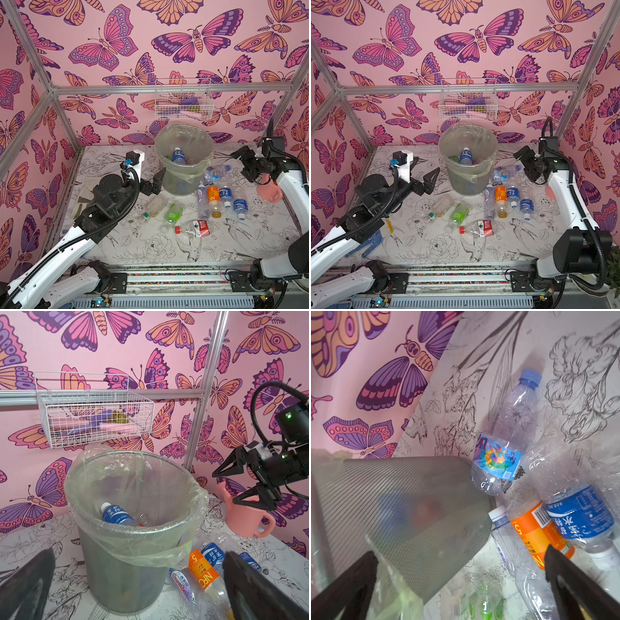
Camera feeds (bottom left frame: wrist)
Question: how far the blue-labelled plastic bottle @ (116, 515) from gripper fingers
1) 33 centimetres 2) 10 centimetres 3) 18 centimetres
Answer: 1

